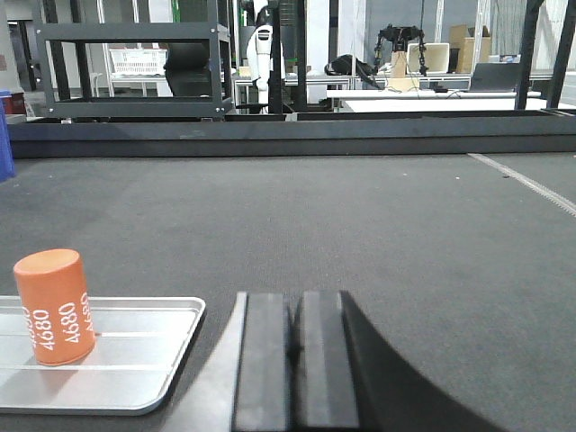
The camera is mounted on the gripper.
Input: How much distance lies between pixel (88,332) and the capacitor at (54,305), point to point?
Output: About 4.2 centimetres.
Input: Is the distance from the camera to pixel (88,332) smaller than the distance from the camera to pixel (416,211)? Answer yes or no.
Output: Yes.
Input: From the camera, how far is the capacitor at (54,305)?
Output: About 33.7 centimetres.
